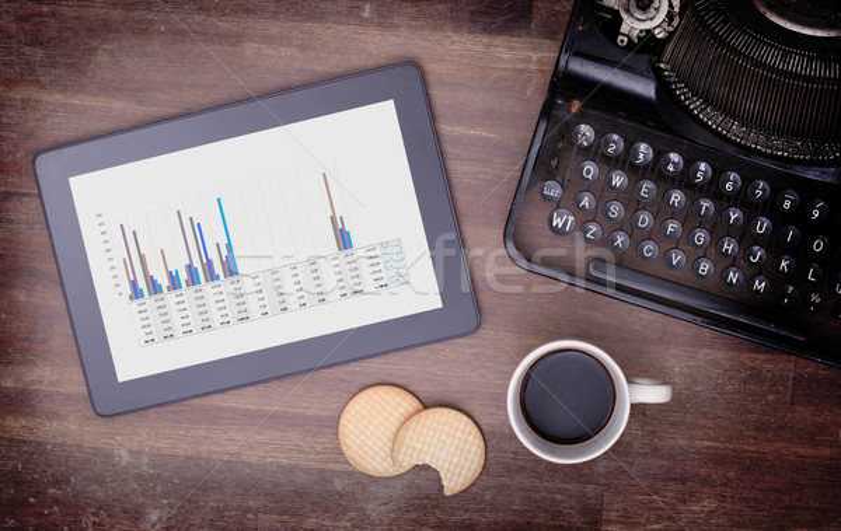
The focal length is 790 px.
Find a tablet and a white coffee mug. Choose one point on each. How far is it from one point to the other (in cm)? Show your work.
Tablet: at (257, 240), depth ≈ 54.8 cm
White coffee mug: at (614, 416), depth ≈ 50.6 cm
Gap in the image plane ≈ 26.4 cm
Depth gap = 54.8 - 50.6 = 4.2 cm
Distance = √(gap in the image plane² + depth gap²) = √(26.4² + 4.2²) = 26.7 cm
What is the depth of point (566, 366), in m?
0.517
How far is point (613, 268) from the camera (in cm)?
54.5
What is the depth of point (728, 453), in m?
0.552
